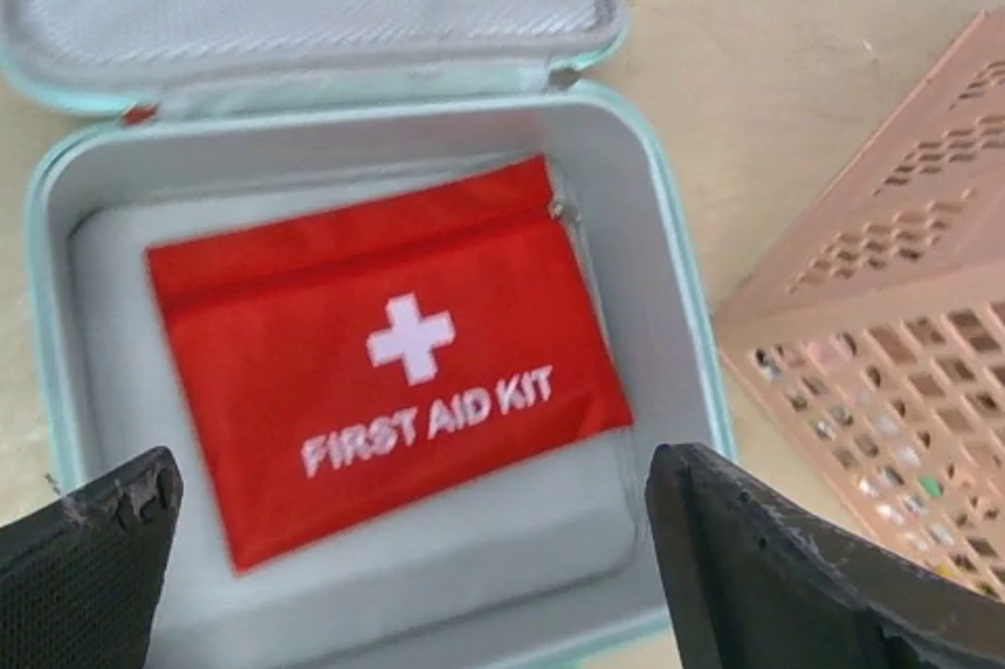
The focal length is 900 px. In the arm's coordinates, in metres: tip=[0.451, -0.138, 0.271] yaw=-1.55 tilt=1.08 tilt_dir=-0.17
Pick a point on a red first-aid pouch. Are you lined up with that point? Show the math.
Red first-aid pouch: at (382, 326)
Spot straight below the gripper: (263, 490)
Offset right in the image ≈ 0.046 m
Offset up in the image ≈ 0.070 m
Image right, in the arm's axes = (cos(yaw), sin(yaw)) = (cos(-1.55), sin(-1.55)) = (0.021, -1.000)
Image up, in the arm's axes = (-sin(yaw), cos(yaw)) = (1.000, 0.021)
Move = offset right * image right + offset up * image up = 0.046 * (0.021, -1.000) + 0.070 * (1.000, 0.021) = (0.071, -0.045) m
Goal = tip + move = (0.451, -0.138) + (0.071, -0.045) = (0.522, -0.183) m
Length of the move = sqrt(0.071^2 + (-0.045)^2) = 0.084 m
Lined up (within 0.02 m)? 0.084 >= 0.02, so no
